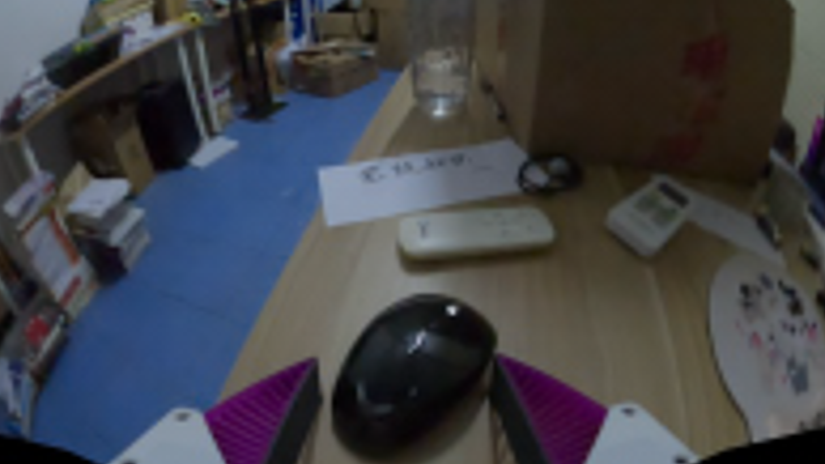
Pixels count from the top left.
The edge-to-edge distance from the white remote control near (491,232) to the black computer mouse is 6.7cm.
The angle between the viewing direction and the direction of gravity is 49 degrees.
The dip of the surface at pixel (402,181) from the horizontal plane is 1 degree.
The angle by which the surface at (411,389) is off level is 29 degrees.
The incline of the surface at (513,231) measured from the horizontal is 2 degrees.
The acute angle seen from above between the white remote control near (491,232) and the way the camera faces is 85 degrees.
